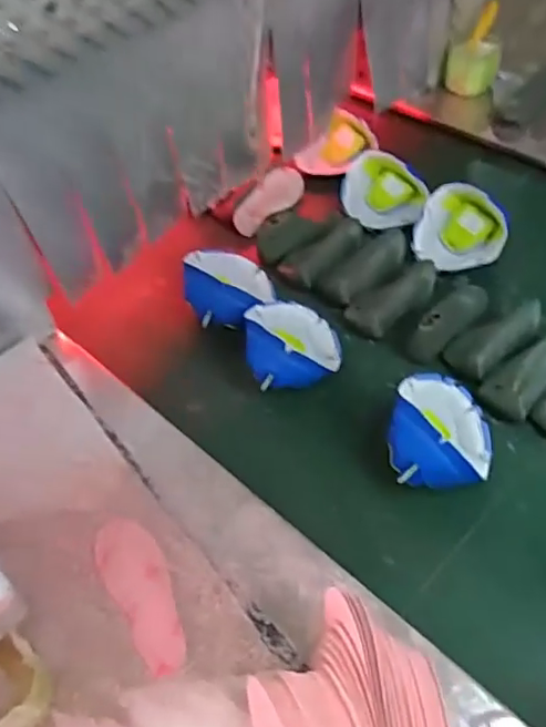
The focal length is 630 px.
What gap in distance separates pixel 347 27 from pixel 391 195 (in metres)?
0.259

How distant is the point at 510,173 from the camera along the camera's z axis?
106.6cm

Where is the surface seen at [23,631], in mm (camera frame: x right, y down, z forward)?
(-229, 246, 571)

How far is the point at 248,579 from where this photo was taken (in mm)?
604

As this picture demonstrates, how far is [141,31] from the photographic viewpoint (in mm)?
721

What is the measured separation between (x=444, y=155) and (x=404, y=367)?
0.515 meters

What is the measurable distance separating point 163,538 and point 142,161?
0.472m

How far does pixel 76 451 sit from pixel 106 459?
1.43 inches

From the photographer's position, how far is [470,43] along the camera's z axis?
1.200 metres

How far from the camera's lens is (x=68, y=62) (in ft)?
2.227

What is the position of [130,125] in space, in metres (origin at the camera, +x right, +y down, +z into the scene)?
(-0.174, -0.289, 0.769)

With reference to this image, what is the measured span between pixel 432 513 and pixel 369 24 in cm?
76.6

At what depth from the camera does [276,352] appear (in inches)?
29.11

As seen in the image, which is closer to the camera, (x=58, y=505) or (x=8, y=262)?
(x=58, y=505)

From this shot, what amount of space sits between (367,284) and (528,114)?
0.543 meters

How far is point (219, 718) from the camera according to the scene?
0.520 metres

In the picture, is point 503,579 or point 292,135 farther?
point 292,135

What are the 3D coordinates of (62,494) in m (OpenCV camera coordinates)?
(-0.220, 0.137, 0.652)

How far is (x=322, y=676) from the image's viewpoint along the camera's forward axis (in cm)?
49.3

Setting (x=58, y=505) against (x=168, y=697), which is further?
(x=58, y=505)

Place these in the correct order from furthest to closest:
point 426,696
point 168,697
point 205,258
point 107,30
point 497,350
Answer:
point 205,258 → point 497,350 → point 107,30 → point 168,697 → point 426,696

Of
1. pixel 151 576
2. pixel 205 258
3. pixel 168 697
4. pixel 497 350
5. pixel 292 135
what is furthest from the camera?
pixel 292 135

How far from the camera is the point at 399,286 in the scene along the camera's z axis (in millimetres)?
850
